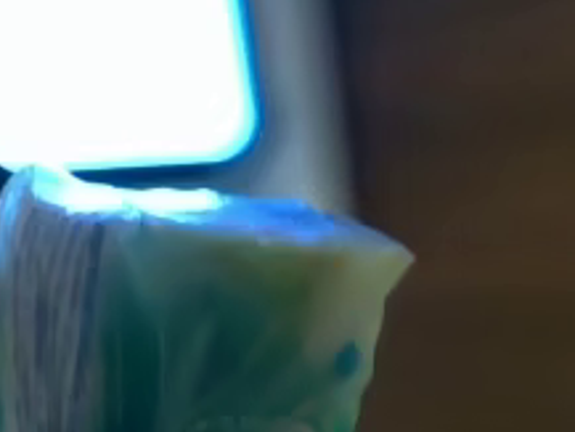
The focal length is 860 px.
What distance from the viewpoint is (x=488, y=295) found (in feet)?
0.69

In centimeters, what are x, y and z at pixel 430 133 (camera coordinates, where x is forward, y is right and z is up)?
(21.5, 3.2, 1.9)

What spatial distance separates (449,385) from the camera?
0.21m

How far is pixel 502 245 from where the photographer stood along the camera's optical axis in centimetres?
21.1

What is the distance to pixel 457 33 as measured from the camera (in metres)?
0.21

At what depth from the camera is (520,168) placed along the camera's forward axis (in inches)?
8.27

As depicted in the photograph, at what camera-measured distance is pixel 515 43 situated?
0.21 meters

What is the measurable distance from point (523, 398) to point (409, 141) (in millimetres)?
63

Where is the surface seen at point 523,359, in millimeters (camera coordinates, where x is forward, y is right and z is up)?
(211, 50, -32)

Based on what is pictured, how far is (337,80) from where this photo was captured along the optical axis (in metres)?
0.22

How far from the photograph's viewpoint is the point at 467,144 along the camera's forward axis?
212 mm

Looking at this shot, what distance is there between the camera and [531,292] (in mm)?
210

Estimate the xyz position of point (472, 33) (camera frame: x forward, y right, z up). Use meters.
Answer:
(0.212, 0.041, 0.042)
